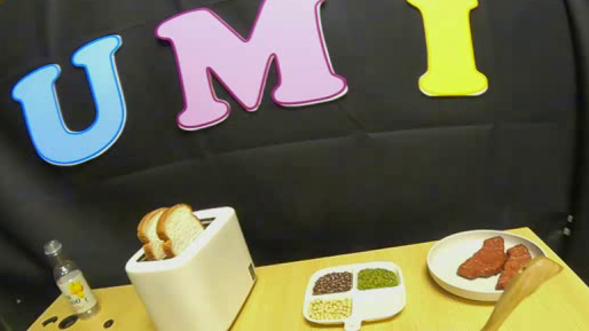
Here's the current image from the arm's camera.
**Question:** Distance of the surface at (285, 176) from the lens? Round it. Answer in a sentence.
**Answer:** The distance from the camera to the surface at (285, 176) is 0.79 m.

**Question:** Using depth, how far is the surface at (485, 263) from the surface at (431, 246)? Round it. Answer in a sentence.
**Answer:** The surface at (431, 246) lies at a distance from the surface at (485, 263) of about 0.14 m.

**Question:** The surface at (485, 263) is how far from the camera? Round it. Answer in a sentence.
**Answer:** Looking through the camera, the surface at (485, 263) is about 0.53 m away.

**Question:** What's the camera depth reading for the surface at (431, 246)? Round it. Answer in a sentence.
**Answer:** In this image, the depth of the surface at (431, 246) is roughly 0.66 m.

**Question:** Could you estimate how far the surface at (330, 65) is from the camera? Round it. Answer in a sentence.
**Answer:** Seen from the camera, the surface at (330, 65) lies at a depth of 0.75 m.

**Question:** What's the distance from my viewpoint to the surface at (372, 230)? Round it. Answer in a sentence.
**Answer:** The surface at (372, 230) appears at a camera distance of 0.81 m.

